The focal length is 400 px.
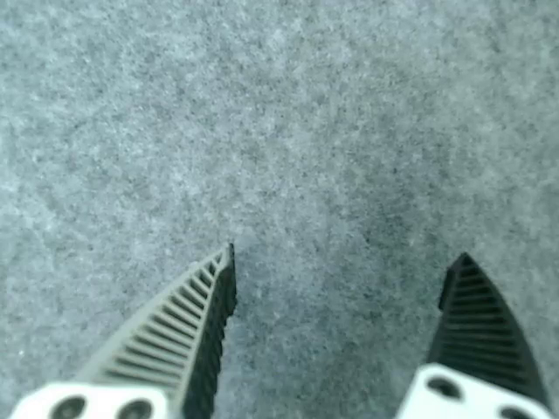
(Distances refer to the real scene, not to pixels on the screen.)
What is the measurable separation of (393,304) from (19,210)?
0.438ft

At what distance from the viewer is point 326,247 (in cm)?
14.5

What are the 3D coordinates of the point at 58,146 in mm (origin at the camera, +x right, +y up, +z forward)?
(-70, 20, 130)

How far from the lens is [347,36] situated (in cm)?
14.2

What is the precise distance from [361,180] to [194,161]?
60 mm

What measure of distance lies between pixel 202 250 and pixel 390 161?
7.6 centimetres

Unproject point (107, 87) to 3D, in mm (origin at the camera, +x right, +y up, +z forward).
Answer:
(-55, 40, 133)

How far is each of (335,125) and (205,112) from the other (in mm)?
46

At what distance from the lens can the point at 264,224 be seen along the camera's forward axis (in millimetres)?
141

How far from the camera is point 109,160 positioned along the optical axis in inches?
5.21

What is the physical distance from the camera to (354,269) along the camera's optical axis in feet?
0.480

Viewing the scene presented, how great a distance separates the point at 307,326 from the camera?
0.476ft

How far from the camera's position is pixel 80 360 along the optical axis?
0.135 metres

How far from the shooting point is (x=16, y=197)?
0.129 metres

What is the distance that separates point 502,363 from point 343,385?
0.241 feet

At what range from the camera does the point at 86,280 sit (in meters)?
0.133

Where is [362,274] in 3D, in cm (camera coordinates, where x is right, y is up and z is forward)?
(3.3, -2.5, 14.7)

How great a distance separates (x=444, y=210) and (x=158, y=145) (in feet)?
0.351
